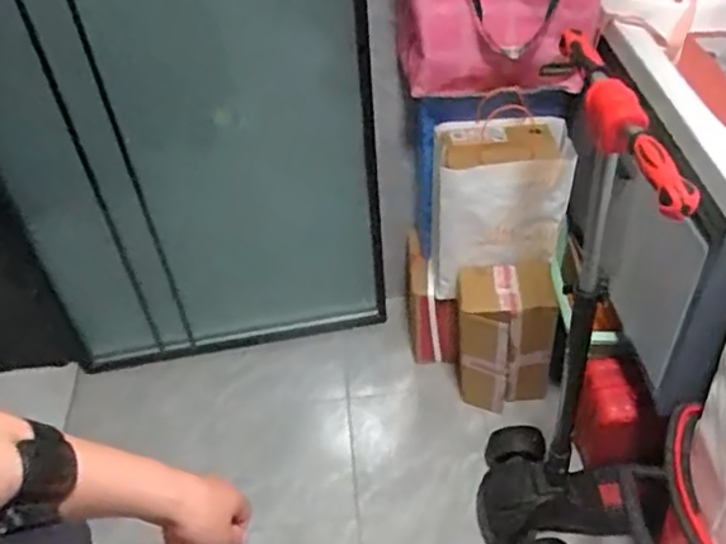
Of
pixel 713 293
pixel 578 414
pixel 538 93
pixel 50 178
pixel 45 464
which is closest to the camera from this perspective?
pixel 45 464

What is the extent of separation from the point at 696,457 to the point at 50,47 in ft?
4.002

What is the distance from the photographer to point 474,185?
1.308 metres

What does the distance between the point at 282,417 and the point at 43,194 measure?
0.686 m

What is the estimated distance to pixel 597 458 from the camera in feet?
4.566

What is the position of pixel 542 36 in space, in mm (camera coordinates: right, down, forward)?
(304, -395, 1182)

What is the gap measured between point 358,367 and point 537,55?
0.856 metres

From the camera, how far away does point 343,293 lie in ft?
5.669

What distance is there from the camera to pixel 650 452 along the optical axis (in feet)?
4.291

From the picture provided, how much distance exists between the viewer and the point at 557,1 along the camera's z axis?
3.705 feet

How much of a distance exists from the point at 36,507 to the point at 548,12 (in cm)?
103.3

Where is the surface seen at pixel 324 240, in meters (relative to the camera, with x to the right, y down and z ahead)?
(-0.082, -0.071, 1.694)

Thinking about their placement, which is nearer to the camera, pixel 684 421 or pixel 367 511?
pixel 684 421

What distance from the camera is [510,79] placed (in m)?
1.251

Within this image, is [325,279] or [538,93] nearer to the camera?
[538,93]

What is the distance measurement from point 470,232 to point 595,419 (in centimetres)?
46.2

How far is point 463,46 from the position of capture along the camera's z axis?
122.5 centimetres

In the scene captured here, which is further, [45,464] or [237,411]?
[237,411]

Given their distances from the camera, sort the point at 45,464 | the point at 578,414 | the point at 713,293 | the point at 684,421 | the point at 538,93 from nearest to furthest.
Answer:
the point at 45,464 < the point at 713,293 < the point at 684,421 < the point at 538,93 < the point at 578,414

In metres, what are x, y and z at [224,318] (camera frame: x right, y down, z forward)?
(-0.320, 0.116, 1.757)

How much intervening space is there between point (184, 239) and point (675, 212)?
4.259 feet

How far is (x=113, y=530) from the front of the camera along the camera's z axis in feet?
4.527

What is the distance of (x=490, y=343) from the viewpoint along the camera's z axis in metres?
1.415
